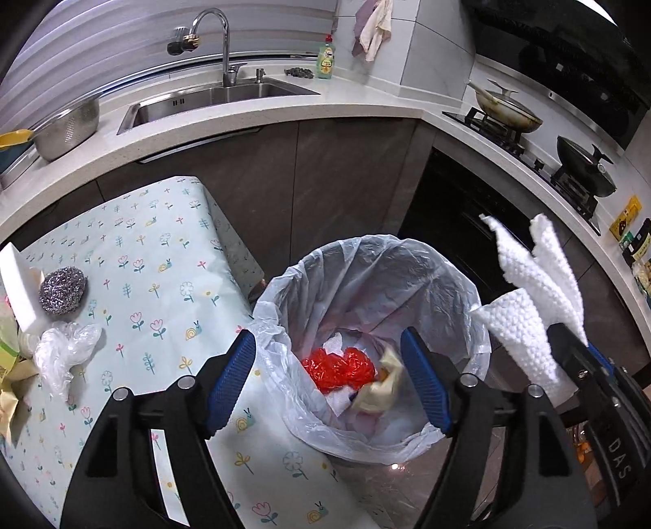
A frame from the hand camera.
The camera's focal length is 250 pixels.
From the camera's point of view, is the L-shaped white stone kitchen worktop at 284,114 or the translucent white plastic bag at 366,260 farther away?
Probably the L-shaped white stone kitchen worktop.

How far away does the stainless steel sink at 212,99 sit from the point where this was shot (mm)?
Roughly 731 millimetres.

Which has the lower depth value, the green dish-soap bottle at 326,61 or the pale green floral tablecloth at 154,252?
I'd say the pale green floral tablecloth.

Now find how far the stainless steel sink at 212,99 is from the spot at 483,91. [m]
About 0.990 metres apart.

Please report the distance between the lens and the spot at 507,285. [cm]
It's roughly 76.0 centimetres from the lens.

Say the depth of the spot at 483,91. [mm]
I'd estimate 580 millimetres.

